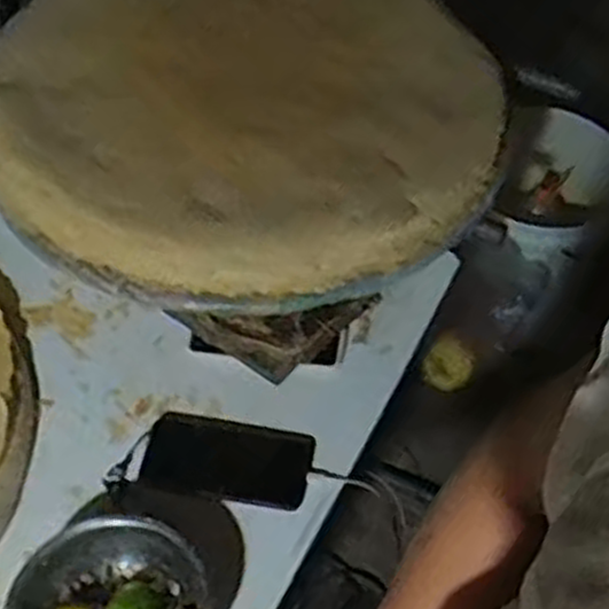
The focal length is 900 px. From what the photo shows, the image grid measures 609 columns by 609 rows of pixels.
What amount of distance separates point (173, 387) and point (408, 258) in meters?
0.297

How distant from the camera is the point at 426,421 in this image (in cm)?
148.1

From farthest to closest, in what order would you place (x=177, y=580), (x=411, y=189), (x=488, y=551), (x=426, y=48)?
(x=426, y=48), (x=411, y=189), (x=177, y=580), (x=488, y=551)

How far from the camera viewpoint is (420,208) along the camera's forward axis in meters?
1.015

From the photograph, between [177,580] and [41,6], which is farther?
[41,6]

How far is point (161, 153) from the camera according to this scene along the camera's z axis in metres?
1.057

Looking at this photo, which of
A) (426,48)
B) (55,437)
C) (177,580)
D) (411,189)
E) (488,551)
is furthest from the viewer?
(426,48)

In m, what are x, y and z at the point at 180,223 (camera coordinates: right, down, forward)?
(-0.129, -0.084, 0.978)

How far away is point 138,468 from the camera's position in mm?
872

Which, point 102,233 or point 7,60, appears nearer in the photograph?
point 102,233

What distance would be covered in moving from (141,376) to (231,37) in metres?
0.478

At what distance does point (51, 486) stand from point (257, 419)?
0.696 ft

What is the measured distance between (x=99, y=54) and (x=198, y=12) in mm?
137

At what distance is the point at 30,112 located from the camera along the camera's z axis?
3.590 ft

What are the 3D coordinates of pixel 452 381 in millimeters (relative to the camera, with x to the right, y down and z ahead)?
(217, 112, 1303)

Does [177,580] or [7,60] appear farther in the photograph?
[7,60]

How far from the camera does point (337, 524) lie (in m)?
1.567

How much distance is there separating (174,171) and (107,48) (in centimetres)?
24.7

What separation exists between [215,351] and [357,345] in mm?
154

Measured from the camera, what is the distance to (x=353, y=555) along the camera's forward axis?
60.00 inches

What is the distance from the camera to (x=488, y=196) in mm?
1097

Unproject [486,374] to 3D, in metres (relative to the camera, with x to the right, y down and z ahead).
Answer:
(0.278, 0.106, 1.352)

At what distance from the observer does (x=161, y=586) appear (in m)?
0.802
